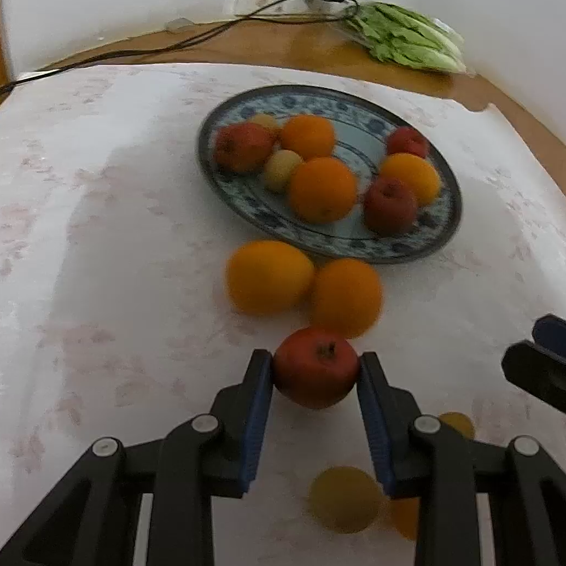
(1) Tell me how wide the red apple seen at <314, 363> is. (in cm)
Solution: approx. 2.8cm
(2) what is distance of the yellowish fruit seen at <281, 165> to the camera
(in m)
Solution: approx. 0.172m
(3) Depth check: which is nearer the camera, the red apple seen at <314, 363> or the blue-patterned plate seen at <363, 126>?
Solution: the red apple
